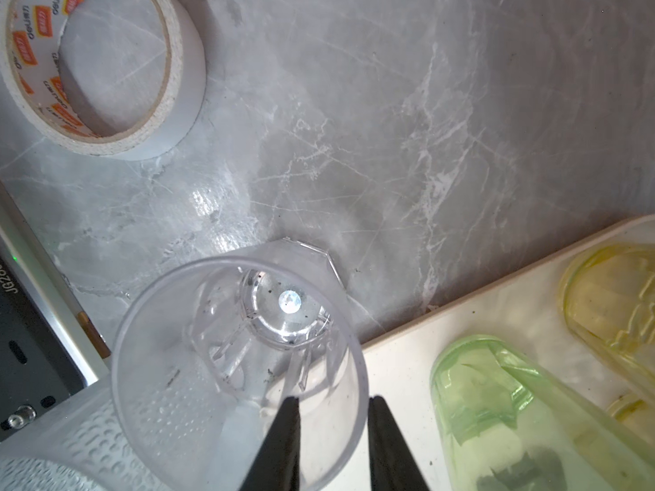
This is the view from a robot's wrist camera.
Is the tape roll @ 103,68 inside 10 centimetres of the manipulator's finger tips? Reply YES or NO.
NO
Distance, please: fingertips to the tray @ 402,367. Answer in cm. A rough figure will do. Just the number.
10
